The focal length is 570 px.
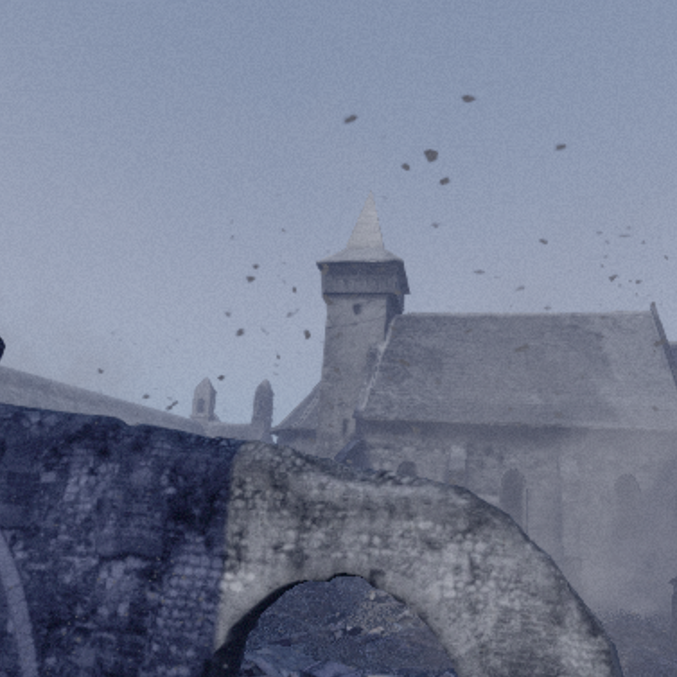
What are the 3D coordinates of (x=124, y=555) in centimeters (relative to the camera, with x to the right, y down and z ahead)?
(-262, 268, 679)

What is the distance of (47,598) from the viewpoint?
689cm

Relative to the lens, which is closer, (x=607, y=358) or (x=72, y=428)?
(x=72, y=428)

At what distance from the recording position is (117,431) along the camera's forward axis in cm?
732

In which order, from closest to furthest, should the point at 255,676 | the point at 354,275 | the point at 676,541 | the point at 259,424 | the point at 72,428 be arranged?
the point at 72,428, the point at 255,676, the point at 676,541, the point at 354,275, the point at 259,424

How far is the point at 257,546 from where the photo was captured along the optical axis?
6322 millimetres

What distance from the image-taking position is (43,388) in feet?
106

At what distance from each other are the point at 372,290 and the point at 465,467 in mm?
10301

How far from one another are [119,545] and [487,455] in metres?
19.1

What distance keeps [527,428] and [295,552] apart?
759 inches

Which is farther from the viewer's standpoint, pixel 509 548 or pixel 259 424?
pixel 259 424

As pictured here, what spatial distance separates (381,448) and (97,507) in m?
18.4

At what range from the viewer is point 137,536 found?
678 cm

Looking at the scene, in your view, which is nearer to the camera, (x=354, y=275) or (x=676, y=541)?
(x=676, y=541)

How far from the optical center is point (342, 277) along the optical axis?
29784mm

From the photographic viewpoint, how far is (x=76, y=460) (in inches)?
289

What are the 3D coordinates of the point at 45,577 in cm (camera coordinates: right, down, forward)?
(-370, 304, 698)

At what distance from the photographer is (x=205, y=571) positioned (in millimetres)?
6416

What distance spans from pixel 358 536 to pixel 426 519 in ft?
2.51

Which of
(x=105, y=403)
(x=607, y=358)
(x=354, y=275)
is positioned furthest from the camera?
(x=105, y=403)

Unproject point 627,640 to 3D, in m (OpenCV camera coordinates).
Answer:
(7.52, 7.88, 14.13)

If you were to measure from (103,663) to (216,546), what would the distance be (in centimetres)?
202

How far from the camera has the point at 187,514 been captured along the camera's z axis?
21.9ft
